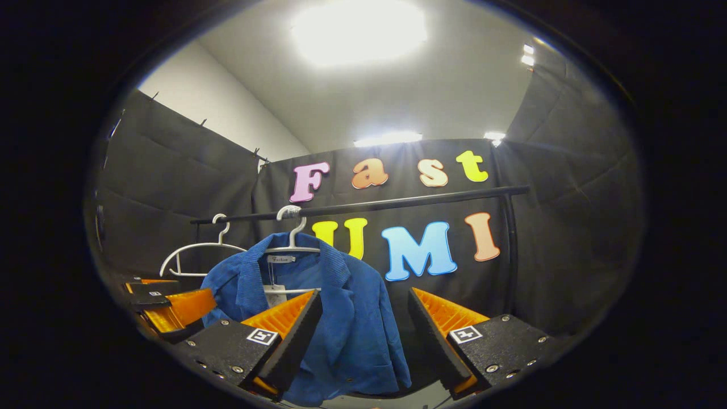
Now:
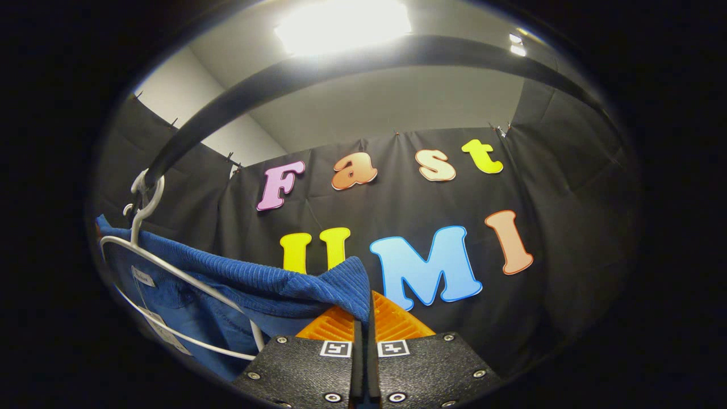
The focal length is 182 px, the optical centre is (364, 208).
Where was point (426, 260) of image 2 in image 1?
[419, 244]
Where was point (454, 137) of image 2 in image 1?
[452, 148]
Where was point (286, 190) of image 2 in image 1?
[315, 186]
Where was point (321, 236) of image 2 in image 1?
[345, 224]
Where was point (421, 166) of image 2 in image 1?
[421, 173]
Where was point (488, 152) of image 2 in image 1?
[478, 163]
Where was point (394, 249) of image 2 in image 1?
[398, 235]
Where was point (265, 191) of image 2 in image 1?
[296, 186]
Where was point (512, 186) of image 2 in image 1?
[493, 192]
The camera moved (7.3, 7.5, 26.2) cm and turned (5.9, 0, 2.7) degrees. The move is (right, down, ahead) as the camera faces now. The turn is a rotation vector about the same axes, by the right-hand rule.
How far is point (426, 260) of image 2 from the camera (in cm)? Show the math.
Match in image 1: (419, 244)
Lens distortion: too large to triangulate
Estimated depth ≈ 55.1 cm
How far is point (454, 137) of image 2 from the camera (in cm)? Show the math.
Match in image 1: (452, 148)
Lens distortion: too large to triangulate
Estimated depth ≈ 87.9 cm
